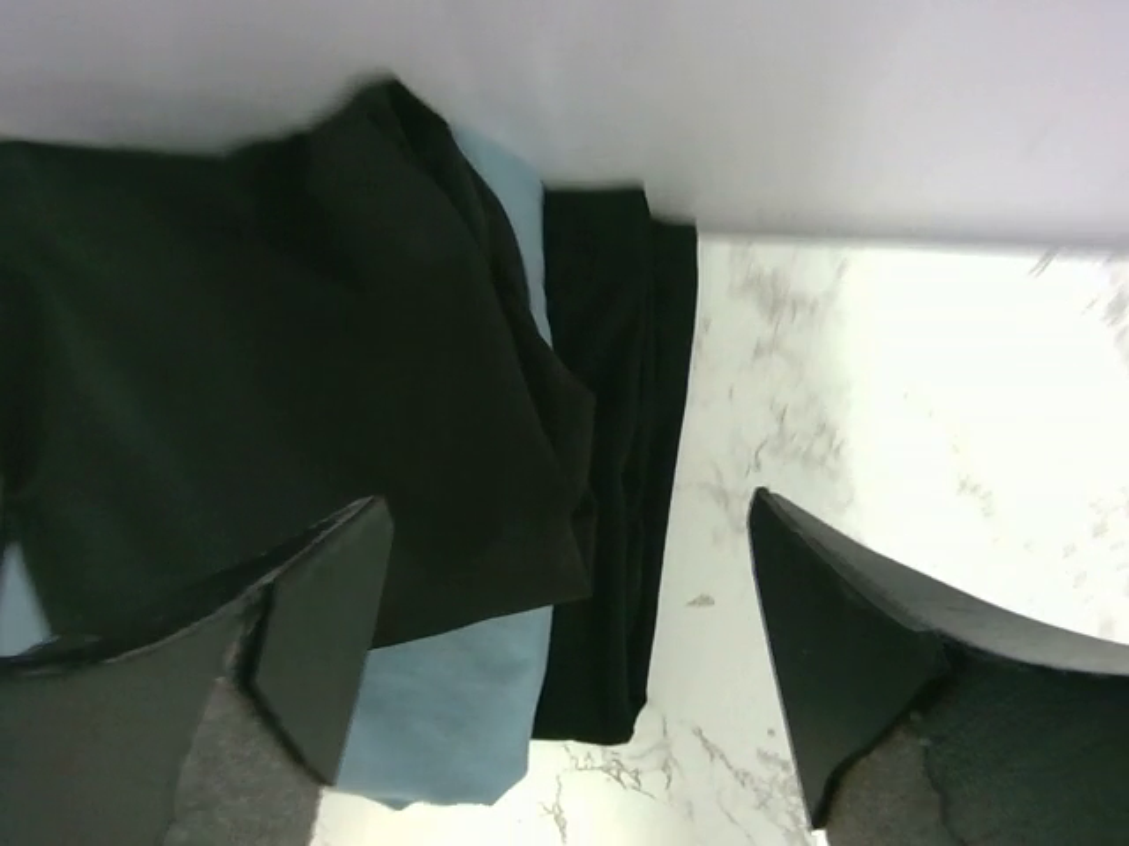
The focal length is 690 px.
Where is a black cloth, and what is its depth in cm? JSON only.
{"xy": [621, 268], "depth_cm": 32.1}
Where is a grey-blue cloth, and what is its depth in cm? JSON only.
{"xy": [441, 730], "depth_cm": 24.3}
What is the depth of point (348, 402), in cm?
23.6
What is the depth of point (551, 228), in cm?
31.6
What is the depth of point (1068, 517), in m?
0.314
